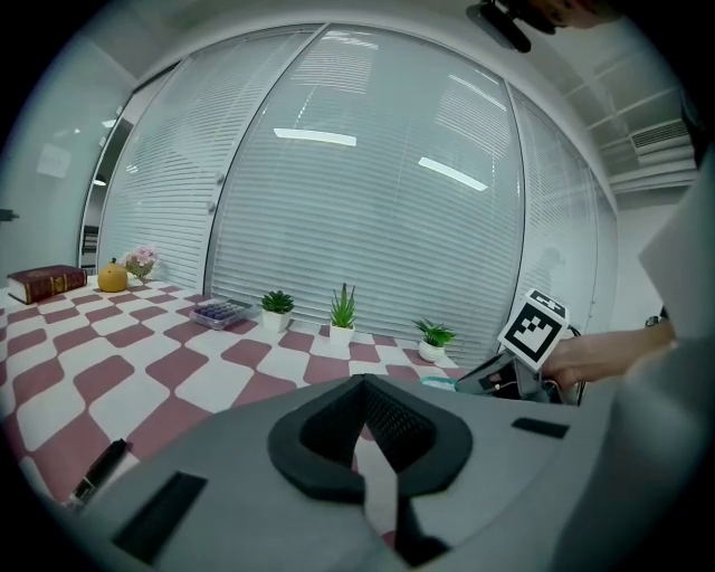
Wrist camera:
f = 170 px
Prompt: how far apart pixel [448, 339] and the calculator at [220, 314]
Response: approximately 487 mm

Prompt: Estimate the camera's range to pixel [330, 278].
Response: approximately 478 mm

Prompt: What is the Euclidean distance between pixel [305, 368] and pixel [330, 278]?
Response: approximately 277 mm

